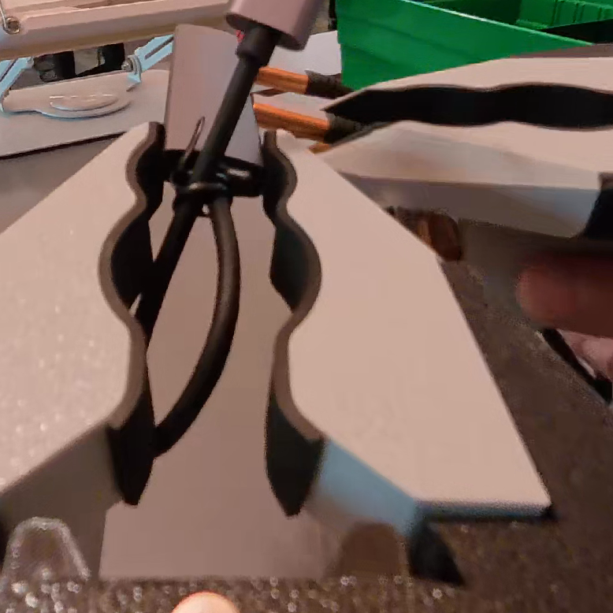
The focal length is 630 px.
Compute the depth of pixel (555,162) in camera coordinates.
approx. 139 mm
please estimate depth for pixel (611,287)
approx. 165 mm
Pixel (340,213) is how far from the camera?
approx. 107 mm
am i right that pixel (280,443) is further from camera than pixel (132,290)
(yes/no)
no
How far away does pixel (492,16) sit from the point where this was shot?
approx. 592 mm
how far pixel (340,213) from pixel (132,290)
approx. 37 mm
